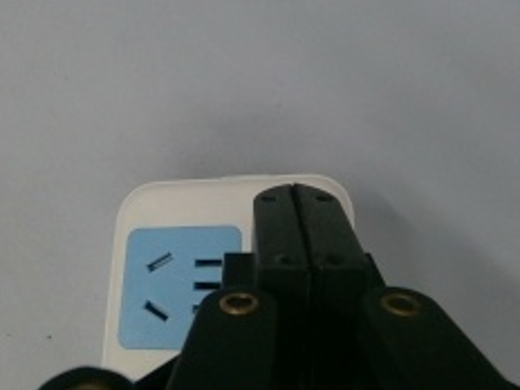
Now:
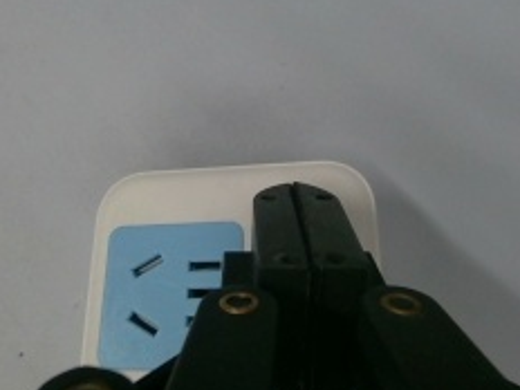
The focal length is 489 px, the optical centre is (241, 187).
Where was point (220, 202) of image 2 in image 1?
[224, 208]
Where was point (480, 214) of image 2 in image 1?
[451, 221]
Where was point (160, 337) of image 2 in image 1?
[171, 322]
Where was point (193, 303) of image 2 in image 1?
[199, 295]
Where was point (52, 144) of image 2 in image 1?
[76, 153]
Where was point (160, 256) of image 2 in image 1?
[170, 254]
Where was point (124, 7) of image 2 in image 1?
[141, 29]
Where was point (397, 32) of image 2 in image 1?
[384, 57]
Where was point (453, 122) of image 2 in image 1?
[431, 139]
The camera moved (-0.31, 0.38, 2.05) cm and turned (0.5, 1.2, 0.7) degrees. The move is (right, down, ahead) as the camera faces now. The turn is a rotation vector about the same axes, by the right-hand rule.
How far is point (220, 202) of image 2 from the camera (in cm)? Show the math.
Match in image 1: (224, 208)
Lens distortion: small
With the camera's turn undone = (224, 208) rotated by (-0.5, -1.2, -0.7) degrees = (214, 213)
Parallax in y = 213 − 202 = 11 px
Pixels from centre = 213 − 187 = 26 px
Depth = (focal length × move down − pixels from centre × move ahead) ÷ parallax = (489 × 0.38 − 26 × 2.05) ÷ 11 = (185.82 − 53.3) ÷ 11 = 132.52 ÷ 11 = 12.0 cm
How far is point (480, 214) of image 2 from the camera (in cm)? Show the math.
Match in image 1: (451, 221)
Lens distortion: small
With the camera's turn undone = (451, 221) rotated by (-0.5, -1.2, -0.7) degrees = (440, 222)
Parallax in x = 440 − 480 = -40 px
Pixels from centre = 440 − 241 = 199 px
Depth = (focal length × move right − pixels from centre × move ahead) ÷ parallax = (489 × (-0.31) − 199 × 2.05) ÷ (-40) = (-151.59 − 407.95) ÷ (-40) = -559.54 ÷ (-40) = 14.0 cm
